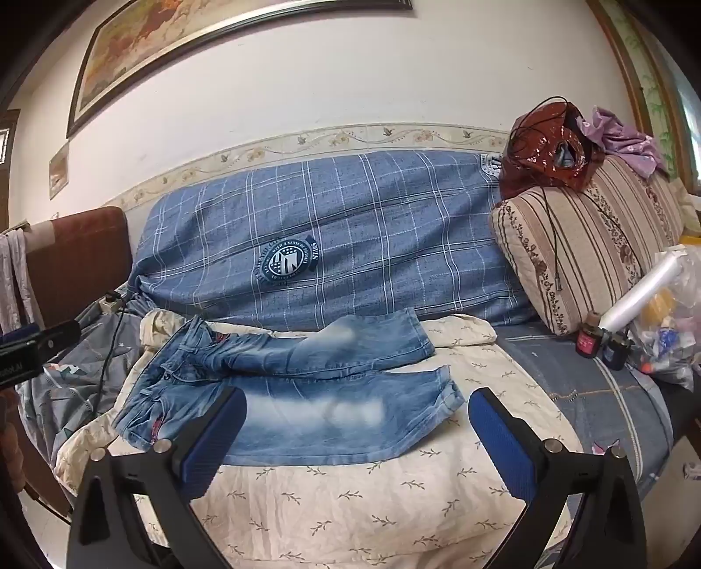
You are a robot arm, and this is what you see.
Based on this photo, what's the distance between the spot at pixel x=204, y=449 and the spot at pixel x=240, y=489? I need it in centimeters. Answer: About 27.1 cm.
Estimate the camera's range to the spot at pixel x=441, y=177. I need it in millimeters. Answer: It's 599 mm away.
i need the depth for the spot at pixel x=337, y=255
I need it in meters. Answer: It's roughly 0.614 m from the lens.
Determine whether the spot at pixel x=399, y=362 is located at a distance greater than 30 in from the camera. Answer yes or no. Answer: No
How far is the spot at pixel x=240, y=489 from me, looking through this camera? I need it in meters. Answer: About 0.253 m.
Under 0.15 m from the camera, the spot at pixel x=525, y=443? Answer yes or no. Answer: Yes
